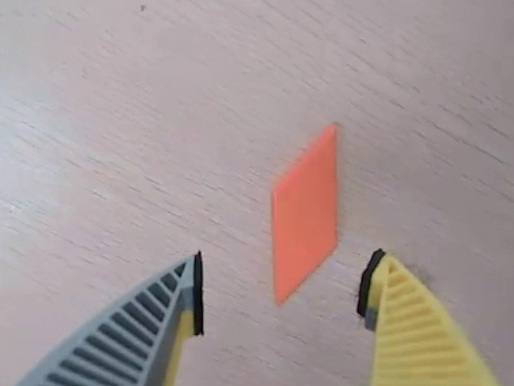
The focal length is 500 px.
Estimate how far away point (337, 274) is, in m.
0.21
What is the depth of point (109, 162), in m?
0.19
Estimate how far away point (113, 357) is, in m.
0.09
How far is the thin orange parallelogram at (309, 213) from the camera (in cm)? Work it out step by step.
Actual size ~ 2.6 cm
Opposite edges: (271, 213), (338, 214)
Apparent size = sqrt((338 - 271)**2 + (214 - 213)**2) = 67 px
Depth = focal length * actual size / apparent size = 500 * 2.6 / 67 = 19.4 cm
